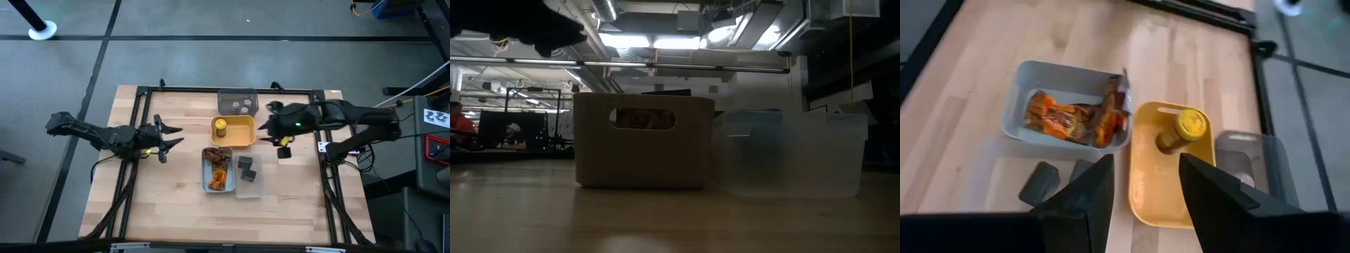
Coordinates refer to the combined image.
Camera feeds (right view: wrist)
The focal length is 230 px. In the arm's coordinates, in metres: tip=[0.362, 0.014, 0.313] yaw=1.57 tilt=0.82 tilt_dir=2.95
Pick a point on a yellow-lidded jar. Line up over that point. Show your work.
Yellow-lidded jar: pixel (1185, 130)
Where the gripper would land: (1094, 214)
Gap right in the image: about 0.127 m
Gap up in the image: about 0.119 m
Image right, in the arm's axes = (cos(yaw), sin(yaw)) = (cos(1.57), sin(1.57)) = (0.001, 1.000)
Image up, in the arm's axes = (-sin(yaw), cos(yaw)) = (-1.000, 0.001)
Move = gap right * image right + gap up * image up = 0.127 * (0.001, 1.000) + 0.119 * (-1.000, 0.001) = (-0.119, 0.127) m
Goal = tip + move = (0.362, 0.014) + (-0.119, 0.127) = (0.243, 0.141) m
Distance to move = sqrt((-0.119)^2 + 0.127^2) = 0.174 m
Lined up to begin with (within 0.02 m)? 0.174 >= 0.02, so no
